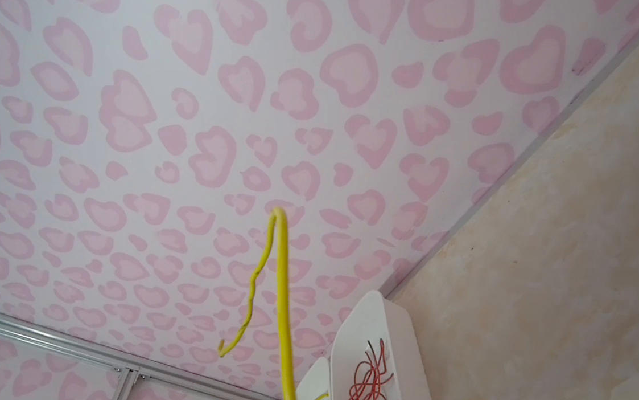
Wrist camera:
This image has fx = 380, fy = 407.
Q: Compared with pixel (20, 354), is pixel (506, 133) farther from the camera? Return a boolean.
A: False
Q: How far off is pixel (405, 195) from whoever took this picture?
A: About 0.595 metres from the camera.
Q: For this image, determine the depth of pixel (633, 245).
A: 0.344 metres, roughly.
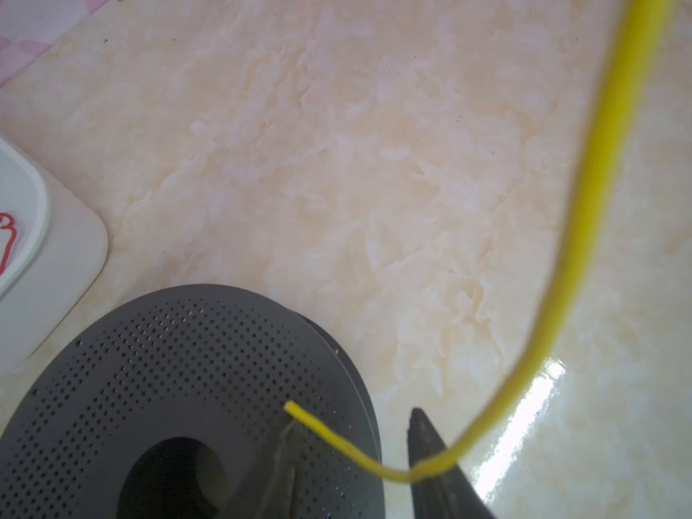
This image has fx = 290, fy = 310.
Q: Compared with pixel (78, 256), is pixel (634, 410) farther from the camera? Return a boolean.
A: False
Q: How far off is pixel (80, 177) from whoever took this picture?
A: About 0.279 metres from the camera.
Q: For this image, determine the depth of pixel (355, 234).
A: 0.236 metres, roughly.
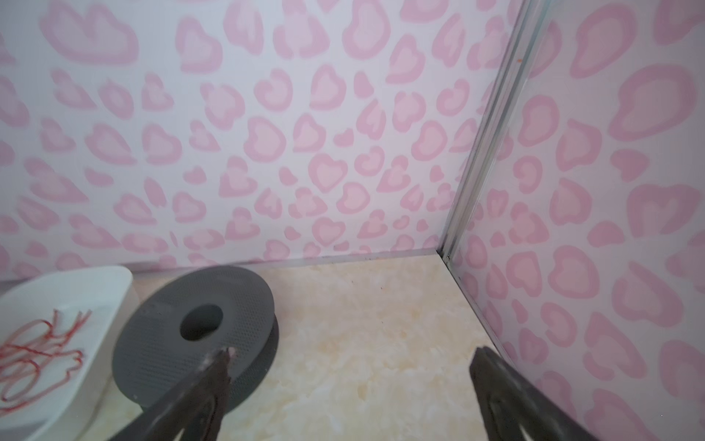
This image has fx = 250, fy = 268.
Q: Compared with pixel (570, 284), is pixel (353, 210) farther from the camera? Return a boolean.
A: True
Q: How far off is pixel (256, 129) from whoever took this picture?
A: About 0.405 metres from the camera.
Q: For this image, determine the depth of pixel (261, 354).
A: 0.356 metres, roughly.
